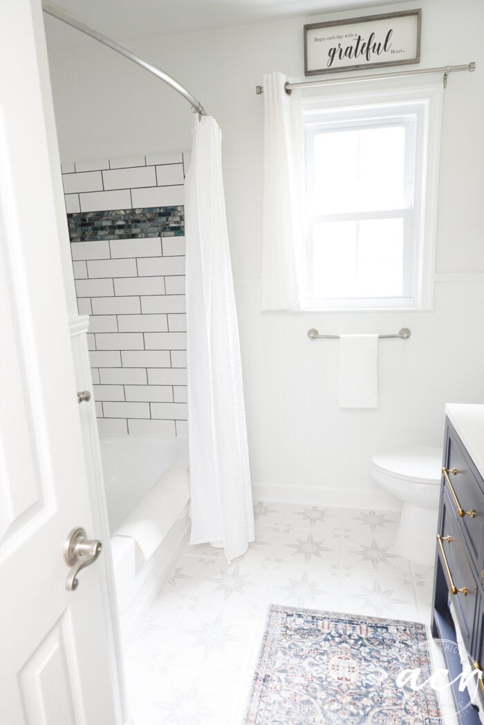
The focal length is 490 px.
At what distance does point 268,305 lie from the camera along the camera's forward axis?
2436mm

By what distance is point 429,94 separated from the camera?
7.01ft

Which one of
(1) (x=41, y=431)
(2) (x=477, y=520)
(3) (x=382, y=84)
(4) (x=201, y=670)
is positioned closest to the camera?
(1) (x=41, y=431)

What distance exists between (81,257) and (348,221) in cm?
140

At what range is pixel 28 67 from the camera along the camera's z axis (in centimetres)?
73

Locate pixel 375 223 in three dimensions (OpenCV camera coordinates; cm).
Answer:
(66, -69, 244)

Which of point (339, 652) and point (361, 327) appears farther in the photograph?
point (361, 327)

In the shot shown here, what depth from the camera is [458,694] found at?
144 centimetres

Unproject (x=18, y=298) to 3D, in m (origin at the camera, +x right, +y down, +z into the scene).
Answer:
(-0.32, -0.09, 0.72)

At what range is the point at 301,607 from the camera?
193 cm

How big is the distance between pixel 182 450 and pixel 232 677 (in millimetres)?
1173

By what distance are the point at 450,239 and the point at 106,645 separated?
6.85 ft

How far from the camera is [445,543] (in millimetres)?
1593

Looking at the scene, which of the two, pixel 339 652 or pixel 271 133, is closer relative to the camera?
pixel 339 652

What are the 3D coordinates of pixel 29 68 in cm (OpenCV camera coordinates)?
(-31, -44, 73)

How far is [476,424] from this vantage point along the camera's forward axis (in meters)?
1.46

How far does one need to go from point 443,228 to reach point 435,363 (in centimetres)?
63

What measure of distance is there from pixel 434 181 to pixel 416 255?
1.11 ft

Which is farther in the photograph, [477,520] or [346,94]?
[346,94]

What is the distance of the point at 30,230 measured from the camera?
0.73 meters

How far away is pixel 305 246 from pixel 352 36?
0.92 metres

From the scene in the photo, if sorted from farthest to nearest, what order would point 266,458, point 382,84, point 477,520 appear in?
point 266,458, point 382,84, point 477,520

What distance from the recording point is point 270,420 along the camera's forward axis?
8.72 feet
